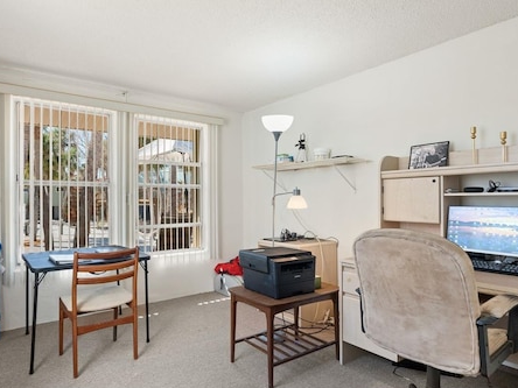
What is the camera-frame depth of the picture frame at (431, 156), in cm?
275.7
